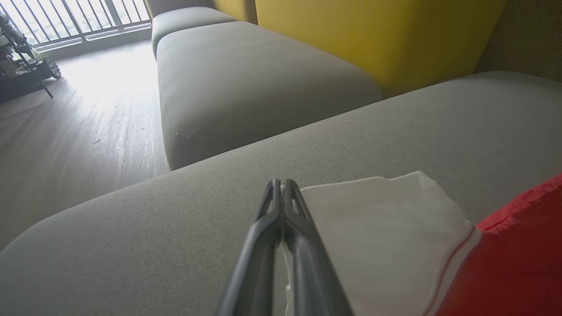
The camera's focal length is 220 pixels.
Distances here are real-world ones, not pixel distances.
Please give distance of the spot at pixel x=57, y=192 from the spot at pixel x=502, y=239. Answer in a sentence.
The distance is about 127.5 centimetres.
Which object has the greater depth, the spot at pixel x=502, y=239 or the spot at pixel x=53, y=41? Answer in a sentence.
The spot at pixel x=53, y=41 is the farther one.
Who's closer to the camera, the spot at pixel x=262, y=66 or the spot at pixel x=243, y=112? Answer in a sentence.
That's the spot at pixel x=243, y=112.
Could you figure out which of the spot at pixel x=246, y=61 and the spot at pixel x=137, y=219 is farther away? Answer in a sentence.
The spot at pixel x=246, y=61, it's more distant.
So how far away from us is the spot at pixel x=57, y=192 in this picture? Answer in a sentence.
The depth is 82.7 centimetres.
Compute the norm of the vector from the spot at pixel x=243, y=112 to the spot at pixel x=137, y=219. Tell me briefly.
Best guess: 29.7 centimetres.
